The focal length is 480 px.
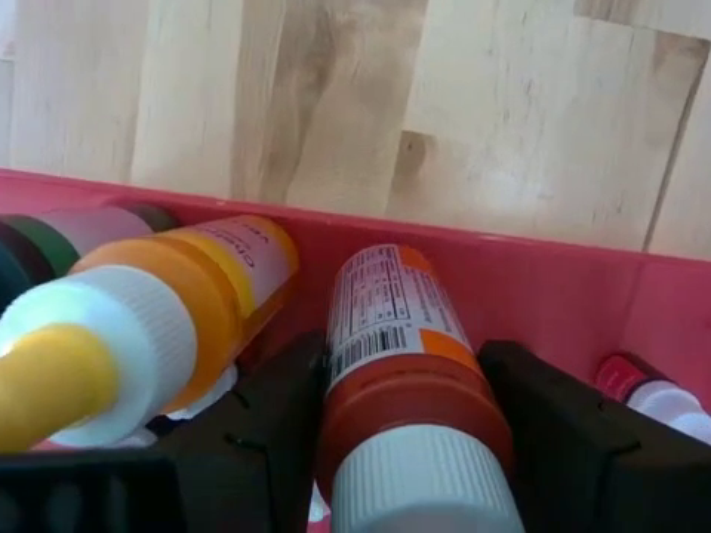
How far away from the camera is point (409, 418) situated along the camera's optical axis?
7.3cm

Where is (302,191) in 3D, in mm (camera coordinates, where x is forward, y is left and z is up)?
(163, 18, 25)

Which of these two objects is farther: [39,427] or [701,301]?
[701,301]

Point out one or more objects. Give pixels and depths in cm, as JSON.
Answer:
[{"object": "orange-red bottle", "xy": [381, 302], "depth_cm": 10.4}, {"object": "white cap", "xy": [425, 486], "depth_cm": 6.1}]

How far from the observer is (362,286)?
0.393 ft

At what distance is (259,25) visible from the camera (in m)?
0.16

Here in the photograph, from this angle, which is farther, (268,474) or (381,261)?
(381,261)

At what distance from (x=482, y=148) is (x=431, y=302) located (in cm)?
7.2

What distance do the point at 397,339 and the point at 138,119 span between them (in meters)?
0.13

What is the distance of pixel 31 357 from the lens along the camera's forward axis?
0.217ft

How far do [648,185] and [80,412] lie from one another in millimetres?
165

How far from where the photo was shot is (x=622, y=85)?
0.488 feet

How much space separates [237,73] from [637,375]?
6.34 inches

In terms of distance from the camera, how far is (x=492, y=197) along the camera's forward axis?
0.519ft

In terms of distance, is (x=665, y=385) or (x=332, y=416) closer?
(x=332, y=416)

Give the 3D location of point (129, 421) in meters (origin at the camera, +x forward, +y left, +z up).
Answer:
(0.075, 0.035, -0.024)

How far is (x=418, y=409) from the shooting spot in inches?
2.91

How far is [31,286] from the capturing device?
93 millimetres
